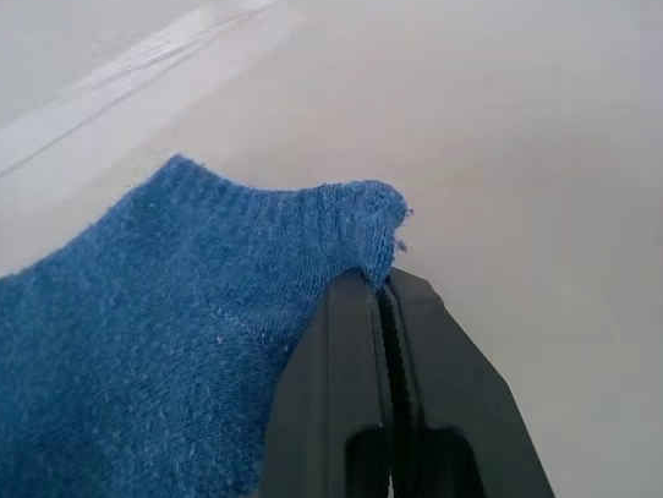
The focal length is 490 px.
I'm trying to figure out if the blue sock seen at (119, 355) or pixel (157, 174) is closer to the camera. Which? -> blue sock seen at (119, 355)
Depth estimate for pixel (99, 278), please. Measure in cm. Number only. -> 11.3
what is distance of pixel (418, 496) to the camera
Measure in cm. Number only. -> 6.4
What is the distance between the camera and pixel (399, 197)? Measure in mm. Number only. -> 102
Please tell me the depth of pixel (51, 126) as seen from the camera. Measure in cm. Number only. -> 18.7
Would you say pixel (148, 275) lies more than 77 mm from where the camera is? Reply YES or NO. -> YES
